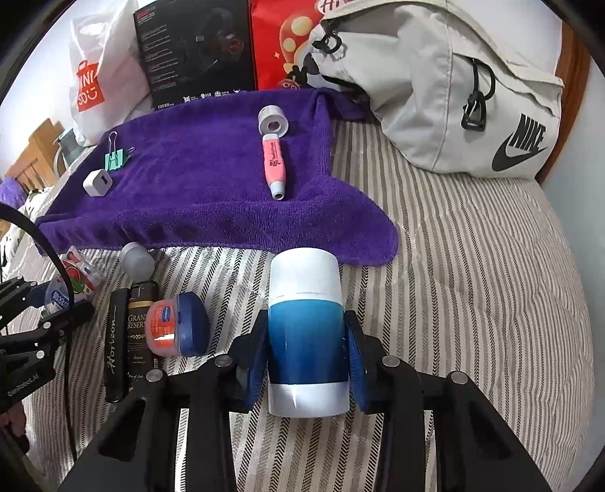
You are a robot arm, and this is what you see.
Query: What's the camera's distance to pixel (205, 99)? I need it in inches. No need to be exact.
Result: 9 in
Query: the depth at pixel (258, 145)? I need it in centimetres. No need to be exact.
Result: 21 cm
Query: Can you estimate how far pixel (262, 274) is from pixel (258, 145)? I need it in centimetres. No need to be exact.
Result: 14 cm
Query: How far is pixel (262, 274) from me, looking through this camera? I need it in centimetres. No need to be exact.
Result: 14 cm
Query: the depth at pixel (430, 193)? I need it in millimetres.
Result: 183 mm
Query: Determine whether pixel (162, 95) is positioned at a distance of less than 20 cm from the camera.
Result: no
